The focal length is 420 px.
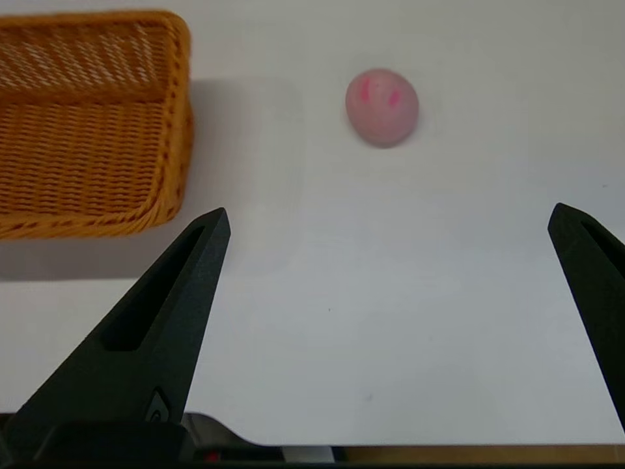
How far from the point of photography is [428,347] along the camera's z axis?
0.36m

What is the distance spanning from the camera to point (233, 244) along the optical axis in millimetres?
420

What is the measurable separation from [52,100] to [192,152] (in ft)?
0.59

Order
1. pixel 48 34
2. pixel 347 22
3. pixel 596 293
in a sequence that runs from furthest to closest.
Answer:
pixel 347 22
pixel 48 34
pixel 596 293

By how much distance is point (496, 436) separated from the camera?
0.33 m

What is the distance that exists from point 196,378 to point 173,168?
18.7cm

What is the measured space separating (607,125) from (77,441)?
48.1cm

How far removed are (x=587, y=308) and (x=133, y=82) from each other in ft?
1.57

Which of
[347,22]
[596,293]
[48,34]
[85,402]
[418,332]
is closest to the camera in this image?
[85,402]

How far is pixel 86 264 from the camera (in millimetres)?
439

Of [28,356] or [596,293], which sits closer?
[596,293]

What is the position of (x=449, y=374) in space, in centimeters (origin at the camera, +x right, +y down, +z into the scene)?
(11.8, 12.0, 35.0)

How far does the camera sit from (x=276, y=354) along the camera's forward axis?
0.38 m

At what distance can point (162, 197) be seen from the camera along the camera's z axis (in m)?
0.36

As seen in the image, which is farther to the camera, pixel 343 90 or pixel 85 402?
pixel 343 90

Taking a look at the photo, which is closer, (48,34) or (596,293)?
(596,293)

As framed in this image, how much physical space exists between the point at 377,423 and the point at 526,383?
0.426 feet

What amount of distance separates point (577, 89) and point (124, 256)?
48.9 cm

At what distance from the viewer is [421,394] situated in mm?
350

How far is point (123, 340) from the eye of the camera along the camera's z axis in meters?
0.09

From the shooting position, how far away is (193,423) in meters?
0.38

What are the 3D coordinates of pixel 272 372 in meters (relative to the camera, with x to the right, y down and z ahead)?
(-0.034, 0.123, 0.377)

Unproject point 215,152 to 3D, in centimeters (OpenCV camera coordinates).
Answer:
(-10.1, -8.6, 45.3)
